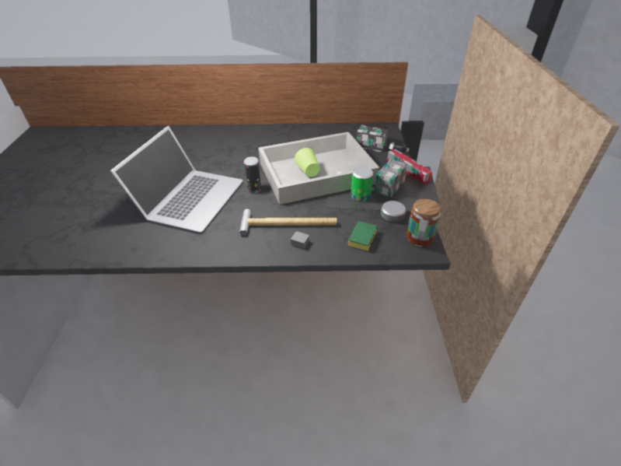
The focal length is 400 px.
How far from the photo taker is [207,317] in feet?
7.320

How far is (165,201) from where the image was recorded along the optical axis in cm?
147.4

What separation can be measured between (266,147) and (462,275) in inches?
41.76

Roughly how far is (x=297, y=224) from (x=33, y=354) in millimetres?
1577

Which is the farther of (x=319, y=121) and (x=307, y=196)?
(x=319, y=121)

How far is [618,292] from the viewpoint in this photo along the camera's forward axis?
234.5 centimetres

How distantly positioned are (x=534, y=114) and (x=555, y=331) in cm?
142.3

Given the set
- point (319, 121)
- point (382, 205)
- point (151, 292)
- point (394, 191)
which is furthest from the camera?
point (151, 292)

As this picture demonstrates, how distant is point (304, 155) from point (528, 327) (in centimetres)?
158.3

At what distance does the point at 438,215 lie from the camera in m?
1.233

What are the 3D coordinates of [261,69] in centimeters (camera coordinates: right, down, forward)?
(-22.0, -73.3, 178.3)

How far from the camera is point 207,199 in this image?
148.3 cm

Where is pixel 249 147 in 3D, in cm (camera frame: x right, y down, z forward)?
(-27.3, -38.5, 179.0)

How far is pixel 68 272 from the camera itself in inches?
49.29

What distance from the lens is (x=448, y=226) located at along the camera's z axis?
202.4 cm

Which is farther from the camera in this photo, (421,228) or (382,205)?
(382,205)

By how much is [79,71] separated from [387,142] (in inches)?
55.94

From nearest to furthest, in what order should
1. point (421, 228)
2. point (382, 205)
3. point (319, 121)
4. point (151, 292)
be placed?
point (421, 228) < point (382, 205) < point (319, 121) < point (151, 292)

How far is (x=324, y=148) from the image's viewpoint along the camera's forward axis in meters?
1.730

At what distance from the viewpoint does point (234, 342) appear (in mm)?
2111

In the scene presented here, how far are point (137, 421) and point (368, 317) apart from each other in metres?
1.242

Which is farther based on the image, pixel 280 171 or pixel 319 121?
pixel 319 121

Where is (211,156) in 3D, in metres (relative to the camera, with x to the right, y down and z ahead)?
(-0.430, -0.332, 1.732)
